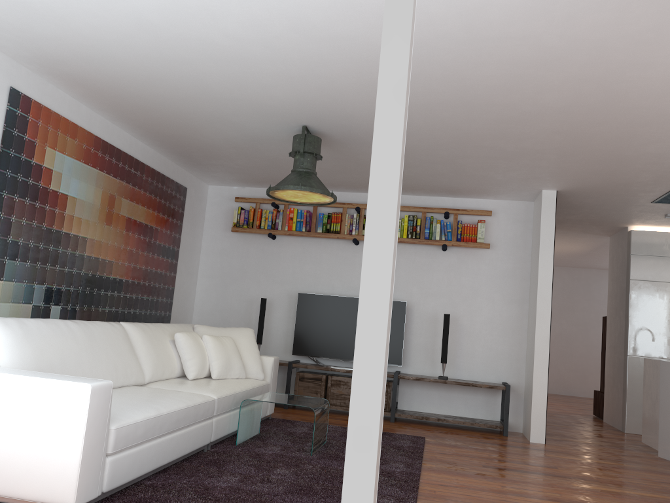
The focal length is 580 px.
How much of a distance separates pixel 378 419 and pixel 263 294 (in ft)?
17.6

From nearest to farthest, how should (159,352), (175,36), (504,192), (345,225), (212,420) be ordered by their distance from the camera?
(175,36)
(212,420)
(159,352)
(504,192)
(345,225)

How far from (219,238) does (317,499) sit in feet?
14.5

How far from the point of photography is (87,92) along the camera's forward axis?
14.3 ft

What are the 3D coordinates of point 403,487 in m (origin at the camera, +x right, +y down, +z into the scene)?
(0.41, 1.43, 3.51)

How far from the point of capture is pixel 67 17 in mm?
3232

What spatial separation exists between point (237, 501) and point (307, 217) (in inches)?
161

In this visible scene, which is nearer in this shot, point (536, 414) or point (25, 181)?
point (25, 181)

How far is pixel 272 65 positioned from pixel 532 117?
6.01ft

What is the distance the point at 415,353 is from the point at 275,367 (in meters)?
1.78

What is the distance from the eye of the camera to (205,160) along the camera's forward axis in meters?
6.03

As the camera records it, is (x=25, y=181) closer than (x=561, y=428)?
Yes

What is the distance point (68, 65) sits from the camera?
3.89m

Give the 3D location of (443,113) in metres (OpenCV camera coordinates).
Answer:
(0.77, -0.98, 4.13)

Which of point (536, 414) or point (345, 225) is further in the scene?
point (345, 225)

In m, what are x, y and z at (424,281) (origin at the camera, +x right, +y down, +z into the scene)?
(1.01, 0.34, 6.55)

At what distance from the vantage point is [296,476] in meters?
3.52

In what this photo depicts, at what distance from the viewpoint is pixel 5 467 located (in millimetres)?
2558

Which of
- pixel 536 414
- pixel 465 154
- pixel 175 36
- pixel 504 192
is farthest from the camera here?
pixel 504 192

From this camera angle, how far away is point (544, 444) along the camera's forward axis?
5583 mm

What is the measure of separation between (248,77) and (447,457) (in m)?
3.21

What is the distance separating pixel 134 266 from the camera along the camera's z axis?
5562mm

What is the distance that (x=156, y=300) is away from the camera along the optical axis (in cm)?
603
